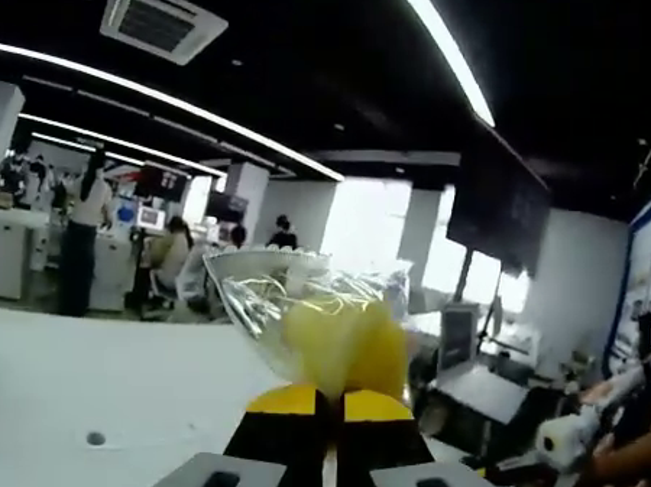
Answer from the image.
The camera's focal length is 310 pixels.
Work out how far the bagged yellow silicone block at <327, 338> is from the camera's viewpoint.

4.3 in.

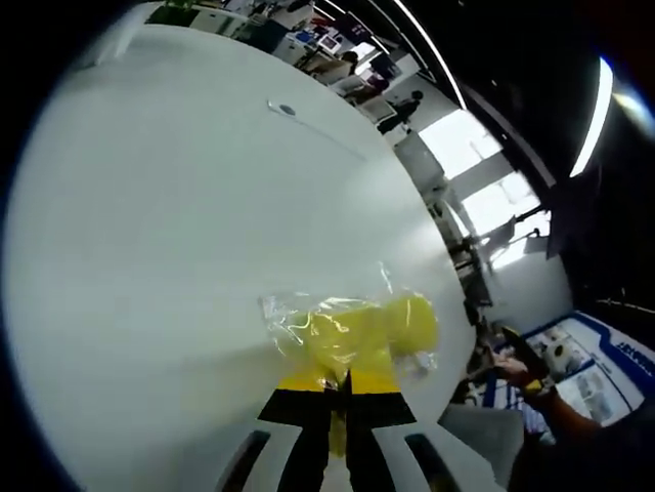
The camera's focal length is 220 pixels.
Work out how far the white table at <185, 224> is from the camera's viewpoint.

5.1 in.

